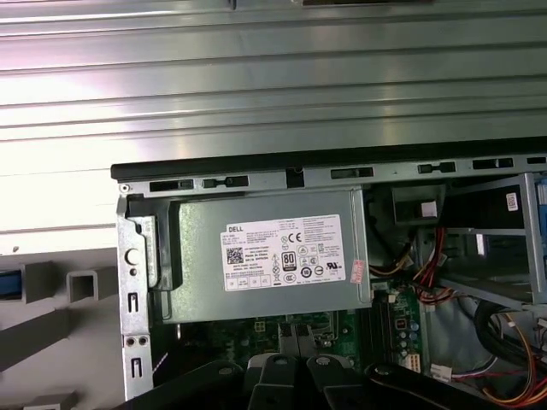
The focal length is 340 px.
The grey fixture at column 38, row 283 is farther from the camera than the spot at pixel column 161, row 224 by 13.2 cm.
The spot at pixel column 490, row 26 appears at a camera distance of 39.4 cm.
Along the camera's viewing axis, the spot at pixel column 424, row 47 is 39.0 cm out.
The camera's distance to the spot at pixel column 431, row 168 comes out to 21.2 cm.
